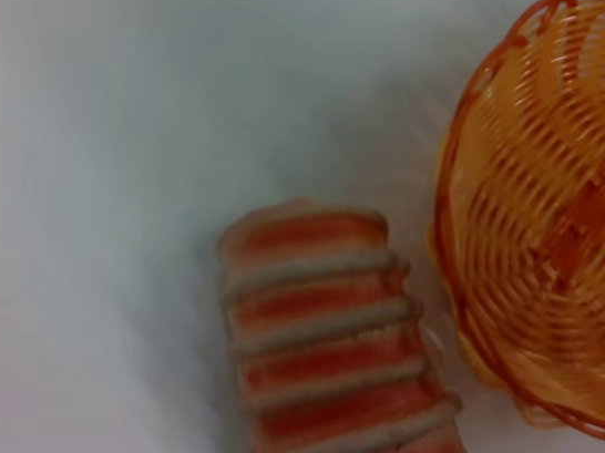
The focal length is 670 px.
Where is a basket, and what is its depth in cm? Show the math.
Pixel: (518, 232)
Edge pixels: (517, 21), (517, 403)
Size in pixels = 403 - 21 = 382 px
Actual size ≈ 12.5 cm
Distance = focal length · actual size / size in pixels = 670 · 12.5 / 382 = 21.9 cm
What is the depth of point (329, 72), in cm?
25.8
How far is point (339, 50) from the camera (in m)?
0.263
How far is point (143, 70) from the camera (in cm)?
24.1
